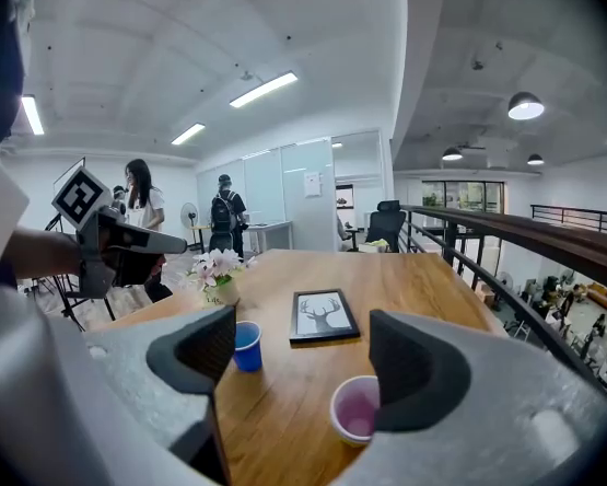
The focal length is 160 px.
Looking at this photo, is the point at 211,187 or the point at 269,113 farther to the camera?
the point at 211,187

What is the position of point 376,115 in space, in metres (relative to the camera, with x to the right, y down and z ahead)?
(1.351, -2.272, 2.353)

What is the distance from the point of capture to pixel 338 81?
7.213 feet

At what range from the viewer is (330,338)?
33.6 centimetres

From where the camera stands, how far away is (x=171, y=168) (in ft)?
13.04

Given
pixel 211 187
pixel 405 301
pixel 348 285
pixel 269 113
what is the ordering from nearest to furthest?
pixel 405 301 < pixel 348 285 < pixel 269 113 < pixel 211 187

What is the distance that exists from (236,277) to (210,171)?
193.80 inches

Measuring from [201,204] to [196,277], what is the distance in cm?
542.1

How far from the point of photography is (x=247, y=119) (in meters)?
3.39

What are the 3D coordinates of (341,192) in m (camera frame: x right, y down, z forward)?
(1.398, -1.830, 5.727)

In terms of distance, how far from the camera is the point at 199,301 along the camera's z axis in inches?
19.99

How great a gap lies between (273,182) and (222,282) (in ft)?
11.04

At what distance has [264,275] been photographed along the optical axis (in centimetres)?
71.3

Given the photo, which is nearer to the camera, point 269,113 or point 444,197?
point 269,113

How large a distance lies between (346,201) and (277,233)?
3.24 m

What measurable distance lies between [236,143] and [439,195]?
654.8 centimetres

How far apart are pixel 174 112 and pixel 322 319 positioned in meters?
5.16

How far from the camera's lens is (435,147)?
387.9 centimetres

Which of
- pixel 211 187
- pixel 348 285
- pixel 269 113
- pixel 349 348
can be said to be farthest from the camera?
pixel 211 187

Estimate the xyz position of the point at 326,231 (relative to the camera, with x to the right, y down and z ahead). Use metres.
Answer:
(0.457, -0.225, 3.247)

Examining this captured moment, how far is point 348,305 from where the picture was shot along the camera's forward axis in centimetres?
43.8

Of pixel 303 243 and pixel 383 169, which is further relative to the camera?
pixel 303 243

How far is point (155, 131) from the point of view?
3063 mm
